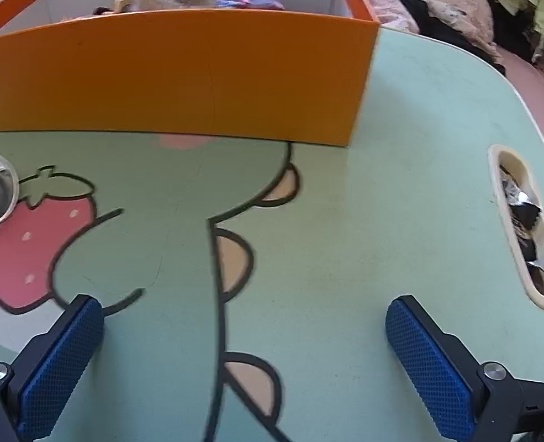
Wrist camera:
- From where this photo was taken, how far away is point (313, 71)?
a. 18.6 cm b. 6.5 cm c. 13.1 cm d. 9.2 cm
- c. 13.1 cm
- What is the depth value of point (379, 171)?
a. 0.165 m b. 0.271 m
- a. 0.165 m
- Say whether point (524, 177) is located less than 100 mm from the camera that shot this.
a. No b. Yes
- a. No
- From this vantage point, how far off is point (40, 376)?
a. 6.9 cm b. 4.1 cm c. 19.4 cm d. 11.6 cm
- a. 6.9 cm
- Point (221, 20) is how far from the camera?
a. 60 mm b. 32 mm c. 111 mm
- c. 111 mm
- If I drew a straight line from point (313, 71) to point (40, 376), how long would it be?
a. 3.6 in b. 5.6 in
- b. 5.6 in
